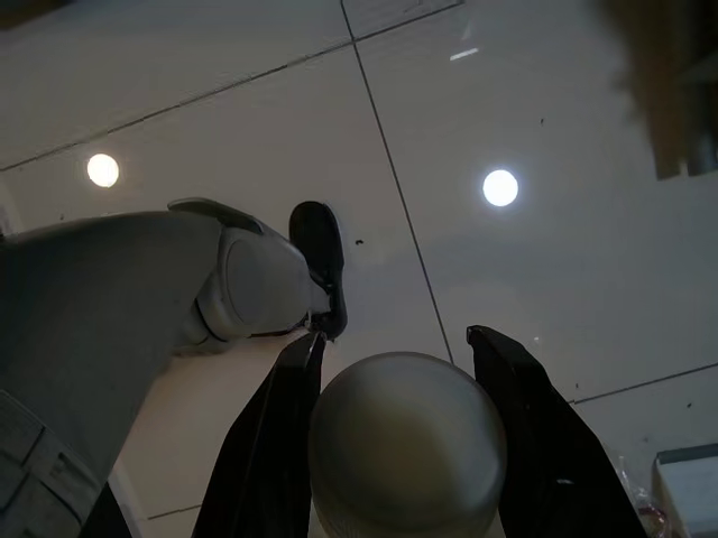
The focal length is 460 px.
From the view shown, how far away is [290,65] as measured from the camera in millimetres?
592

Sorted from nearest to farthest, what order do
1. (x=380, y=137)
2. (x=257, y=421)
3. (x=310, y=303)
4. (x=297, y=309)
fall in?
(x=257, y=421) < (x=297, y=309) < (x=310, y=303) < (x=380, y=137)

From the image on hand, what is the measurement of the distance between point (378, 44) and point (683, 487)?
697 millimetres

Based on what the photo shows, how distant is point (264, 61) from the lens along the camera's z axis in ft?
1.94

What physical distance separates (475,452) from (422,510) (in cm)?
1.3

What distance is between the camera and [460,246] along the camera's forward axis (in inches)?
23.88

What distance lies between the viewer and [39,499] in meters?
0.12

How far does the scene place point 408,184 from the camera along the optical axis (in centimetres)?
60.2

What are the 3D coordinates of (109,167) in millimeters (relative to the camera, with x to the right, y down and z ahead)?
(-348, -134, 627)

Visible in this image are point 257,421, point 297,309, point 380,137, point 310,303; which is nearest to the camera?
point 257,421

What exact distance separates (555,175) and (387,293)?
0.27 metres

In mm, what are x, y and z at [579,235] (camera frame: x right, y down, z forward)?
(289, -36, 593)

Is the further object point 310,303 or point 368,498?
point 310,303

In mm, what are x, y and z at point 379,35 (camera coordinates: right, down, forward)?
(26, -293, 578)

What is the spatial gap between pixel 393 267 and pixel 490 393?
52.9 cm

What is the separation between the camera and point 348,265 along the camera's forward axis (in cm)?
62.3

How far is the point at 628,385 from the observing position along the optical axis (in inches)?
23.78

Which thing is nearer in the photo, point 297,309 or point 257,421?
point 257,421

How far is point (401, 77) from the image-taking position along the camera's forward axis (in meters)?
0.58

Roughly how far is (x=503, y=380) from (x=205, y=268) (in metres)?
0.18

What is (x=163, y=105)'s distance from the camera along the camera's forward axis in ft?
2.00

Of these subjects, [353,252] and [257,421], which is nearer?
[257,421]

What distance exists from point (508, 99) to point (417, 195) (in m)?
0.17
